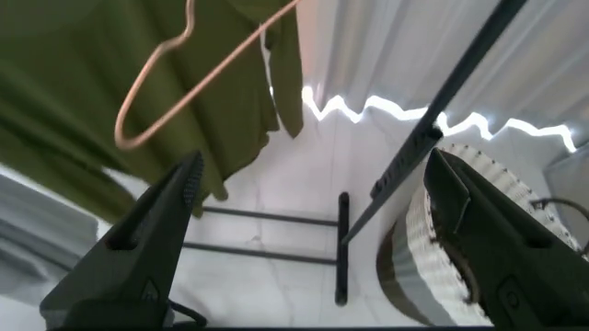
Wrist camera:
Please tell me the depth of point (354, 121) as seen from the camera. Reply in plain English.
Somewhere near 136.5cm.
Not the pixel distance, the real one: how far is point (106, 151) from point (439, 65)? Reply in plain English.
The distance is about 115.5cm.
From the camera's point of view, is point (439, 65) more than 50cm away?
Yes.
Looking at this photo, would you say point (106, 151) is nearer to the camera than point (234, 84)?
Yes.
